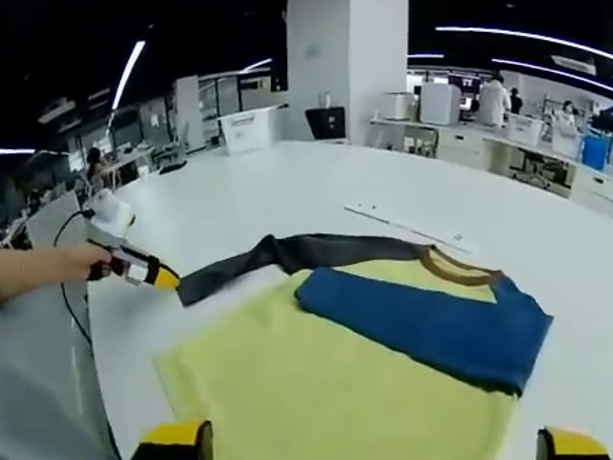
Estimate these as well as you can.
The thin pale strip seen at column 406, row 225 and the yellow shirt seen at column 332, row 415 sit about forty centimetres from each other.
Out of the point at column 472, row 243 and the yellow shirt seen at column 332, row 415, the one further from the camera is the point at column 472, row 243.
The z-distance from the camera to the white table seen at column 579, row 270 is thirty-five centimetres.
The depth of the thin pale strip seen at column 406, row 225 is fifty-four centimetres.
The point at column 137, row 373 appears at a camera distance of twenty-nine centimetres.
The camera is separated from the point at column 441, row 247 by forty-six centimetres.
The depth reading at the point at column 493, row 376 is twenty-one centimetres.
